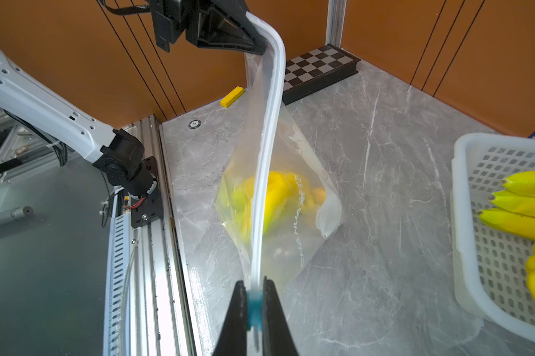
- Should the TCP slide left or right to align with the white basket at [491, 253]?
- Easy: right.
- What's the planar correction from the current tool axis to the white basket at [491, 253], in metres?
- The gripper should go 0.358m to the right and 0.153m down.
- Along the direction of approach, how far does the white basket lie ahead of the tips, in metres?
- 0.171m in the pointing direction.
